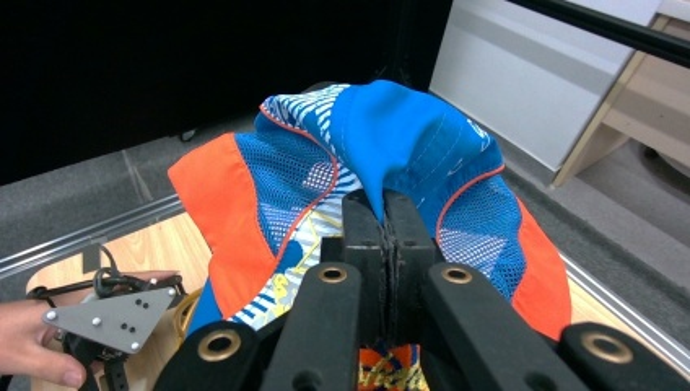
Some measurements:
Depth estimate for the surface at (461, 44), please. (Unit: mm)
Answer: 1548 mm
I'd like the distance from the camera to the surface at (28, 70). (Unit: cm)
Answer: 105.3 cm
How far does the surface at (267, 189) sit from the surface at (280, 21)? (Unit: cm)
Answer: 148.0 cm
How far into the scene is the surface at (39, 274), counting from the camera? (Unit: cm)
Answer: 45.3 cm
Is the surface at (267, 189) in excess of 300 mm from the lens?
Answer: no
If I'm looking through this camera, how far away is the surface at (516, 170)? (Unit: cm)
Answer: 156.9 cm
